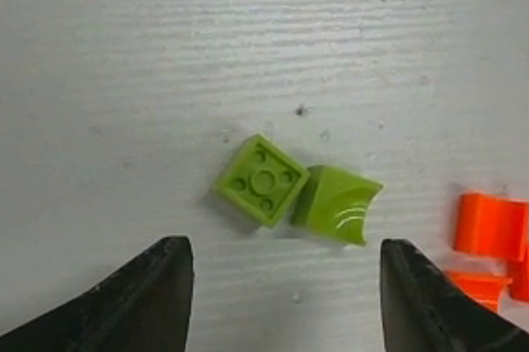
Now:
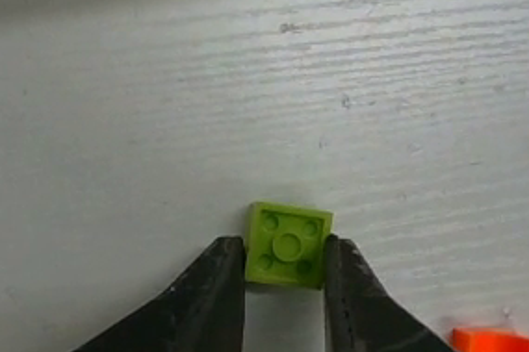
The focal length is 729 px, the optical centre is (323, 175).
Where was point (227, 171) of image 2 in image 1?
[282, 44]
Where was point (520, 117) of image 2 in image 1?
[521, 23]
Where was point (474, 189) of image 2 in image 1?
[482, 80]
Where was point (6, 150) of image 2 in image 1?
[97, 9]
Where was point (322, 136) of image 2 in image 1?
[361, 22]
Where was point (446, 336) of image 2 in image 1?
[455, 200]
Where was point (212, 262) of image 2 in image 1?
on the gripper
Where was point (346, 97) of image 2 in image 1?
out of view
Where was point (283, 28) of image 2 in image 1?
out of view
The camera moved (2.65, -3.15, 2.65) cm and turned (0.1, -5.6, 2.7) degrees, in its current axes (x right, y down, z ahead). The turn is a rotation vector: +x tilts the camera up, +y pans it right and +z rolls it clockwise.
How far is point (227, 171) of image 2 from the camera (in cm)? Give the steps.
In image 1: (282, 44)
Lens distortion: small
Corrected for the turn = (282, 44) rotated by (-0.1, 5.6, -2.7) degrees = (347, 46)
Parallax in y = 46 - 171 = -125 px
Pixels from centre = 46 - 175 = -129 px
Depth = (focal length · move down - pixels from centre · move ahead) / parallax = (729 · (-3.15) - (-129) · 2.65) / (-125) = (-2296.35 - (-341.85)) / (-125) = -1954.5 / (-125) = 15.6 cm
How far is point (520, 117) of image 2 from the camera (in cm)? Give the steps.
In image 1: (521, 23)
Lens distortion: small
Corrected for the turn = (521, 23) rotated by (-0.1, 5.6, -2.7) degrees = (592, 8)
Parallax in y = 8 - 117 = -109 px
Pixels from centre = 8 - 175 = -167 px
Depth = (focal length · move down - pixels from centre · move ahead) / parallax = (729 · (-3.15) - (-167) · 2.65) / (-109) = (-2296.35 - (-442.55)) / (-109) = -1853.8 / (-109) = 17.0 cm
